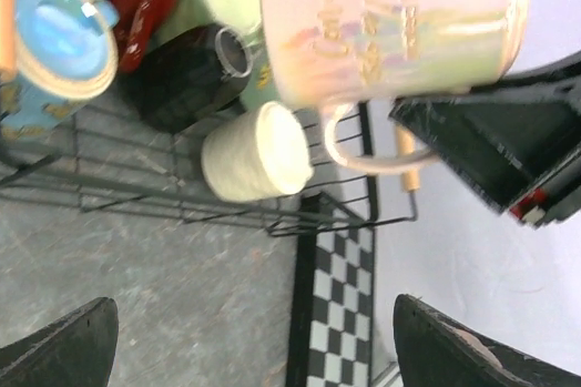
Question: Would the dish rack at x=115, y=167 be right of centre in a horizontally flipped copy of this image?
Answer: yes

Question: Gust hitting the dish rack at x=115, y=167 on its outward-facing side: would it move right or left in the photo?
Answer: right

